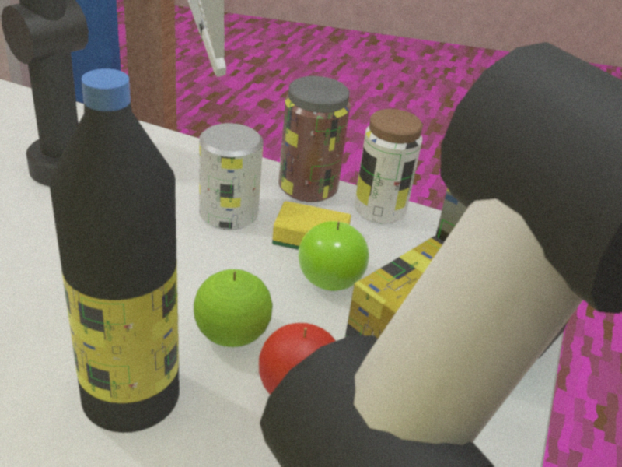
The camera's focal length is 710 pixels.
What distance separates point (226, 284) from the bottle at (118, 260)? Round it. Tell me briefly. They're about 18 centimetres apart.
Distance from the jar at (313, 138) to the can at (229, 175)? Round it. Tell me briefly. The distance is about 12 centimetres.
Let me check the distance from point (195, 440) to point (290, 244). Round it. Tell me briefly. That's roughly 29 centimetres.
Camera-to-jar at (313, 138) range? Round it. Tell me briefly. 86 centimetres from the camera.
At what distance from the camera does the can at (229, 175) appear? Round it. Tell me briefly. 81 centimetres.
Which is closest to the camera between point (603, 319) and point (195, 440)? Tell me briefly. The nearer one is point (195, 440).
